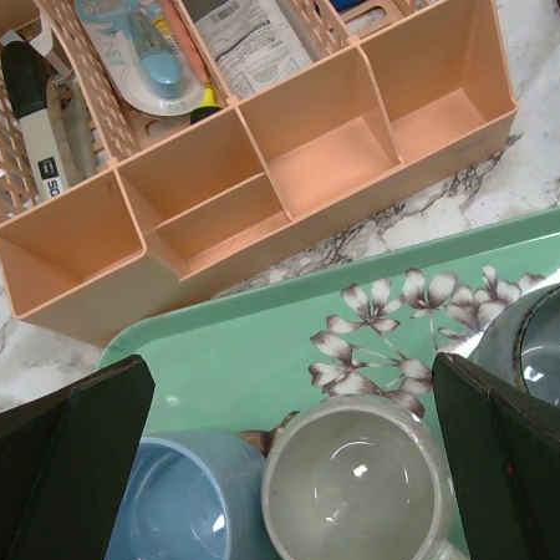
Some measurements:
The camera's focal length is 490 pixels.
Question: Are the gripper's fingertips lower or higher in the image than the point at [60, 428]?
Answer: higher

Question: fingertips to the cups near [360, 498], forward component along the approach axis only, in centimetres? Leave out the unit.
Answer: 1.4

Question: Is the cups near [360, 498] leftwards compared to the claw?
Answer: no

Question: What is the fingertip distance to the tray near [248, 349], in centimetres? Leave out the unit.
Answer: 18.3

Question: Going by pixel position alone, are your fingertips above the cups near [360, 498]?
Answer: yes

